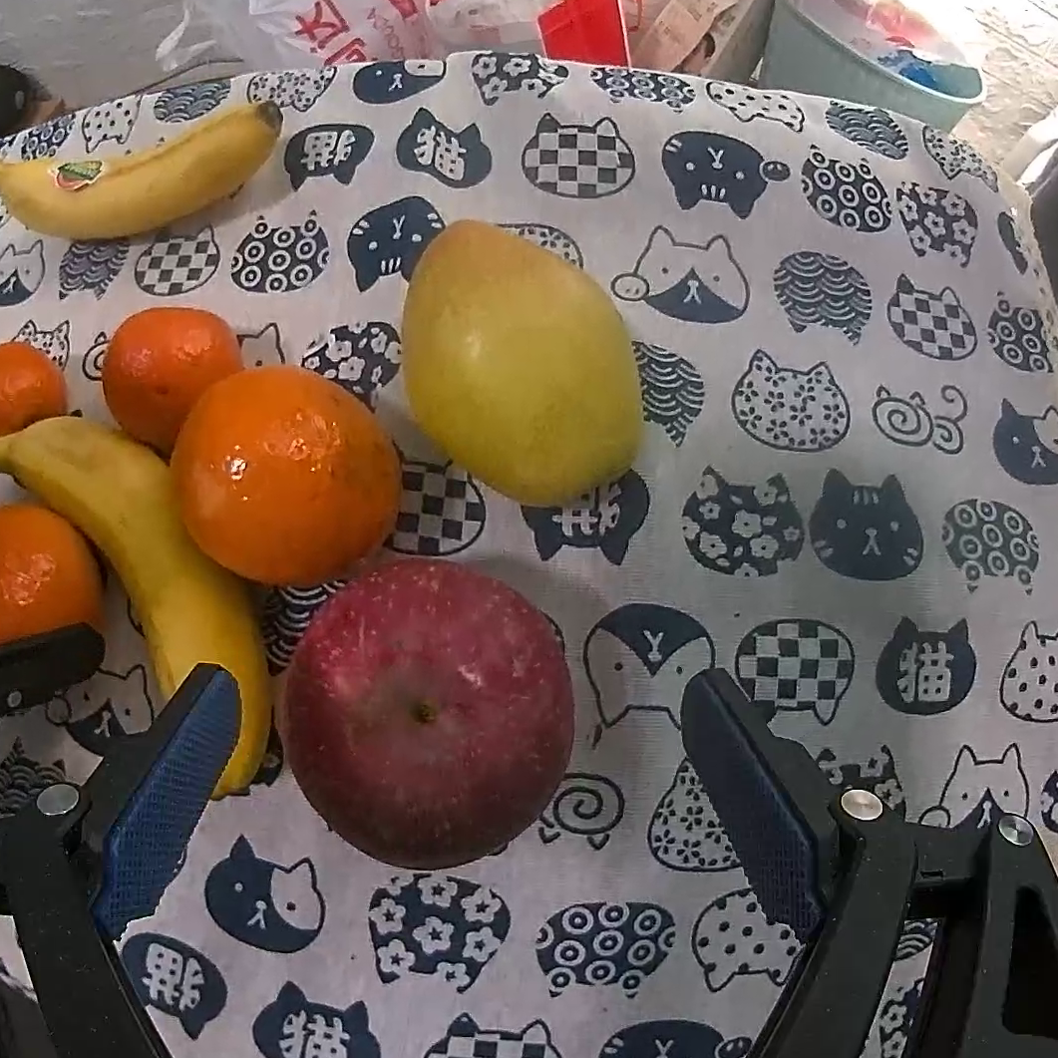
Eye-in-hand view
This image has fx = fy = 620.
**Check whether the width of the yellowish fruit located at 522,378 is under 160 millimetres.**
Yep.

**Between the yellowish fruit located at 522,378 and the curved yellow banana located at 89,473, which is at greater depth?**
curved yellow banana

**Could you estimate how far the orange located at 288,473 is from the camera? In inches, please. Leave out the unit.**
6

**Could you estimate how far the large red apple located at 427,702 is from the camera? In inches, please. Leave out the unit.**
5

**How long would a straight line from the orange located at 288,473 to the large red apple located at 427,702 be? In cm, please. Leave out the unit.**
6

